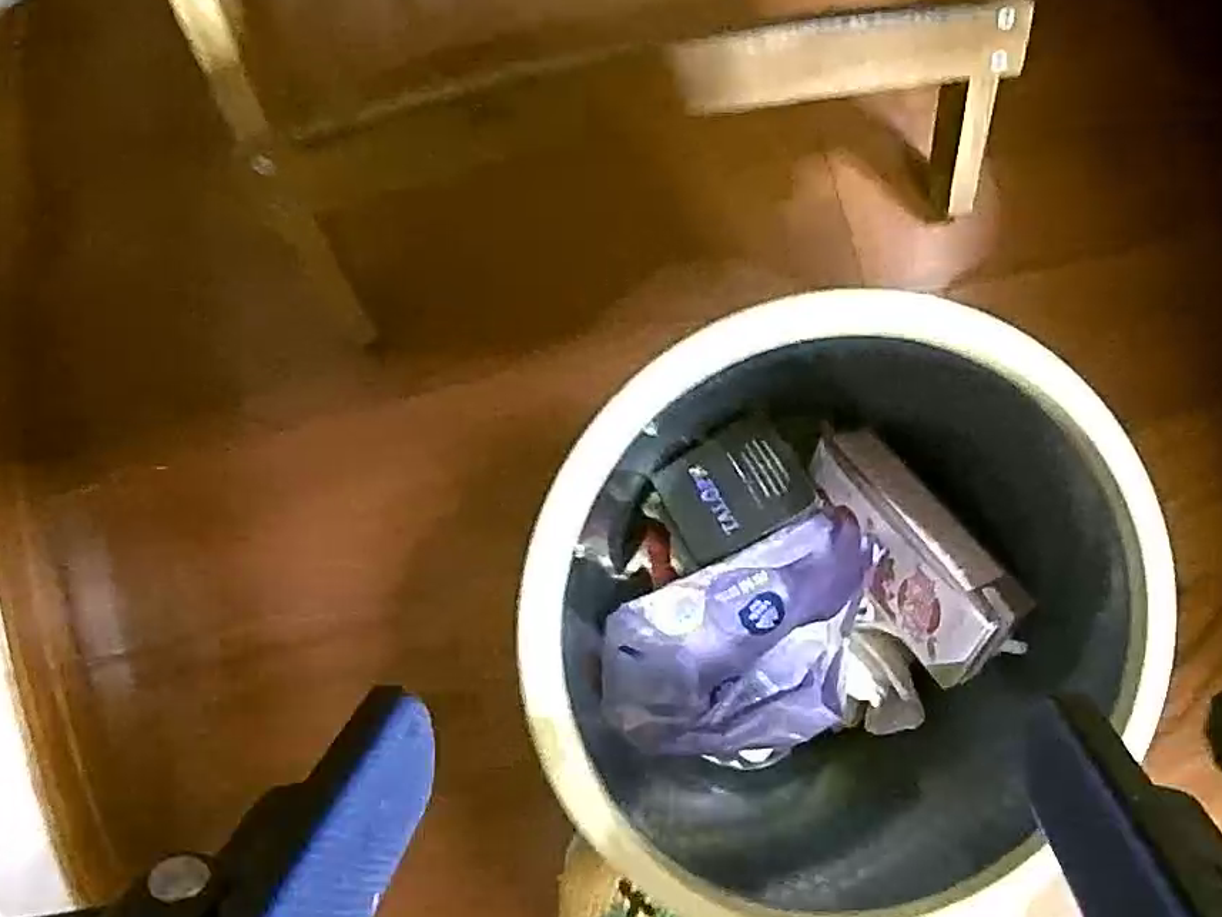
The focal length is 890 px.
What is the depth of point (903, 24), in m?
0.394
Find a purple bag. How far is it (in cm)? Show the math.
Pixel: (725, 661)
Edge pixels: (705, 568), (795, 745)
Size in the image = √((795 − 705)² + (745 − 568)²) = 199 px
Physical size ≈ 9.3 cm
Distance from the camera = focal length × physical size ÷ size in the image = 890 × 9.3 ÷ 199 = 41.6 cm
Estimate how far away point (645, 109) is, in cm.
40.3
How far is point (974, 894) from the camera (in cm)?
29.2
